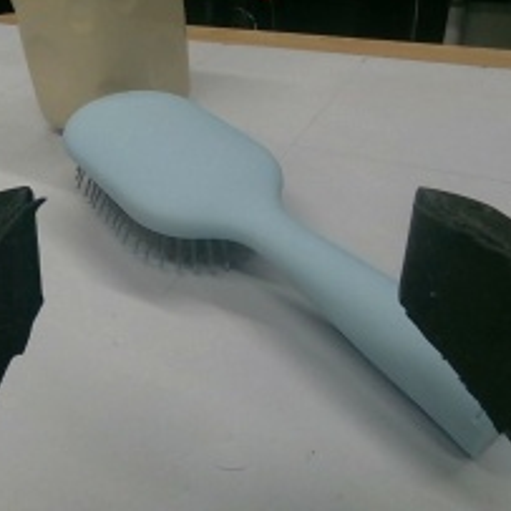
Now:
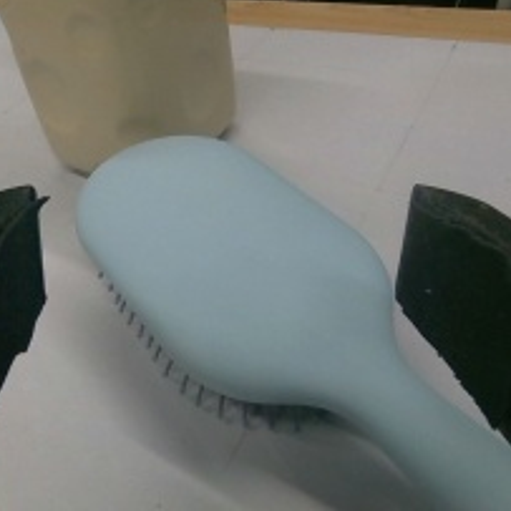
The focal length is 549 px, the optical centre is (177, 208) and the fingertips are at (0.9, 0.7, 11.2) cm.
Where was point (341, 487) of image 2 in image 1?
[249, 304]
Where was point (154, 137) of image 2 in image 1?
[125, 90]
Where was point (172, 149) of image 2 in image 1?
[138, 98]
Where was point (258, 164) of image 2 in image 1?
[202, 111]
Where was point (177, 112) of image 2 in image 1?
[143, 79]
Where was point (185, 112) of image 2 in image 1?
[149, 80]
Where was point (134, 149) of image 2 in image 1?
[110, 97]
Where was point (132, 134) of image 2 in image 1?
[108, 90]
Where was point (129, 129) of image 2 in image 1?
[106, 88]
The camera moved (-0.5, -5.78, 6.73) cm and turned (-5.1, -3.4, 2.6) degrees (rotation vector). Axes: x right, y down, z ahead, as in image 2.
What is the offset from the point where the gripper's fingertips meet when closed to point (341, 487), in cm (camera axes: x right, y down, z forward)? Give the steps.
In image 1: (249, 304)
Lens distortion: small
Corrected for the turn = (249, 304) rotated by (5.1, 3.4, -2.6) degrees = (285, 251)
Shift in y = 251 − 487 = -236 px
Pixels from centre = 251 − 208 = 43 px
Depth = (focal length × move down − pixels from centre × move ahead) ÷ shift = (549 × (-5.78) − 43 × 6.73) ÷ (-236) = (-3173.22 − 289.39) ÷ (-236) = -3462.61 ÷ (-236) = 14.7 cm
Right of the camera = (x − centre x) × depth ÷ focal length = (341 − 177) × 14.7 ÷ 549 = 4.4 cm
Down from the camera = (y − centre y) × depth ÷ focal length = (487 − 208) × 14.7 ÷ 549 = 7.5 cm
Offset = (right, down, depth) − fingertips = (4.4, 7.5, 14.7) − (0.9, 0.7, 11.2) = (3.5, 6.8, 3.5) cm
Would the fingertips close on that exact spot? no
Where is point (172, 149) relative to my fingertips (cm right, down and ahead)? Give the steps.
In image 1: (138, 98)
Lens distortion: small
Corrected for the turn = (138, 98) rotated by (5.1, 3.4, -2.6) degrees = (164, 48)
Shift in y = 48 − 149 = -101 px
Pixels from centre = 48 − 208 = -160 px
Depth = (focal length × move down − pixels from centre × move ahead) ÷ shift = (549 × (-5.78) − (-160) × 6.73) ÷ (-101) = (-3173.22 − (-1076.8)) ÷ (-101) = -2096.42 ÷ (-101) = 20.8 cm
Right of the camera = (x − centre x) × depth ÷ focal length = (172 − 177) × 20.8 ÷ 549 = -0.2 cm
Down from the camera = (y − centre y) × depth ÷ focal length = (149 − 208) × 20.8 ÷ 549 = -2.2 cm
Offset = (right, down, depth) − fingertips = (-0.2, -2.2, 20.8) − (0.9, 0.7, 11.2) = (-1.1, -2.9, 9.6) cm
Would the fingertips close on that exact spot? no
